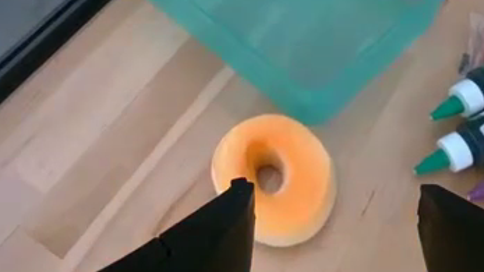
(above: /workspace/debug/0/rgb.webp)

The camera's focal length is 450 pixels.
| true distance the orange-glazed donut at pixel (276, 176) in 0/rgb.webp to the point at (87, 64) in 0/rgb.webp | 21.3 cm |
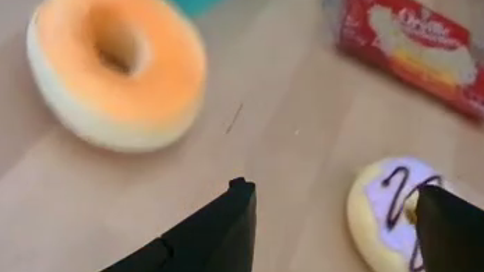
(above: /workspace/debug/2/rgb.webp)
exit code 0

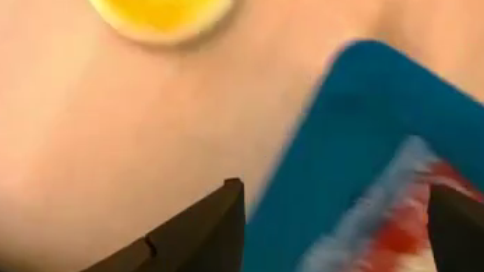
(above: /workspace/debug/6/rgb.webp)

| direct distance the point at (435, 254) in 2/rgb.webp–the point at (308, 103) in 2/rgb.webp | 22.5 cm |
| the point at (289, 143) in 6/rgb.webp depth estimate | 26.0 cm |
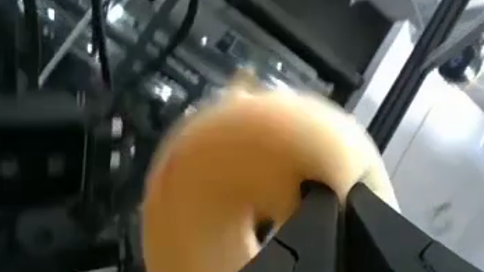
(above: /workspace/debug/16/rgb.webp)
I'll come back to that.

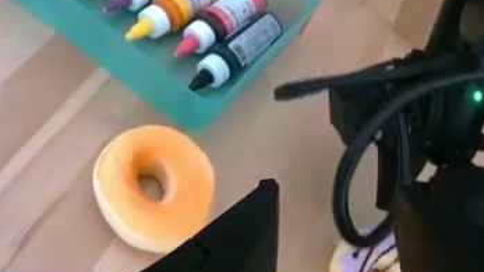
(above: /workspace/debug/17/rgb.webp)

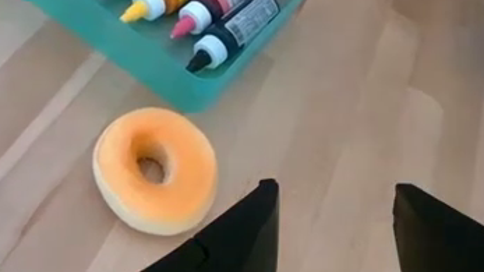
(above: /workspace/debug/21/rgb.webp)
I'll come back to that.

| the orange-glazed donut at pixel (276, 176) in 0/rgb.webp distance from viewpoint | 33.4 cm |
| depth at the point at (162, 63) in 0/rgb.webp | 41.7 cm |
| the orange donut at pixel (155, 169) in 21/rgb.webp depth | 35.1 cm |
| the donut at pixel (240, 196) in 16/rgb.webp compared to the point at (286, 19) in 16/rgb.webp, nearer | The donut at pixel (240, 196) in 16/rgb.webp |
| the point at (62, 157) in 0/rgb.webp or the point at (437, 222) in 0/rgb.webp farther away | The point at (62, 157) in 0/rgb.webp |
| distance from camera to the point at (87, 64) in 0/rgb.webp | 42.7 cm |
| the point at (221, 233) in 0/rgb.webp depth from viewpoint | 7.7 cm |
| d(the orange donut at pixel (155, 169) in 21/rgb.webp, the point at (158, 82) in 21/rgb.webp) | 7.7 cm |
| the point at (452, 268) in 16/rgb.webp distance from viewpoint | 6.3 cm |
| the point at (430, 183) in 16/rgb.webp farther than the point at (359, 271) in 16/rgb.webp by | 328.2 cm |
